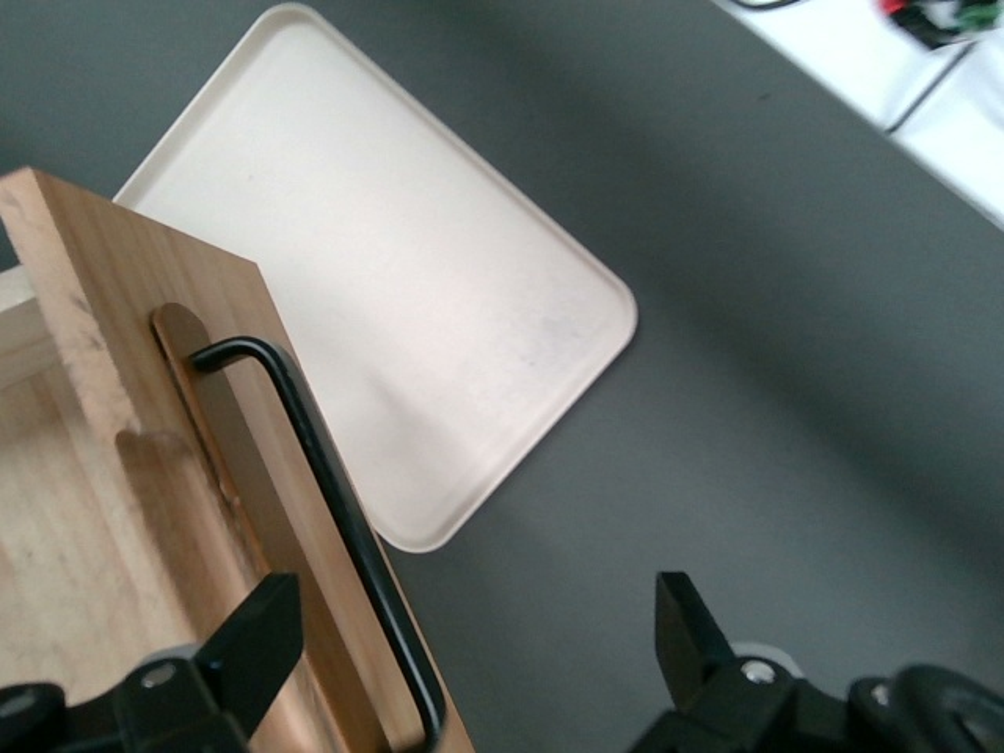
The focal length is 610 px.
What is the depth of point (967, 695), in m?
0.089
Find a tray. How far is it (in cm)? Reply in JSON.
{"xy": [408, 283], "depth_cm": 48.1}
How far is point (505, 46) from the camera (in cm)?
46.9
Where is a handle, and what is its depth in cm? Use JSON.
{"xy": [338, 502], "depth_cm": 19.1}
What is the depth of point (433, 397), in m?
0.482
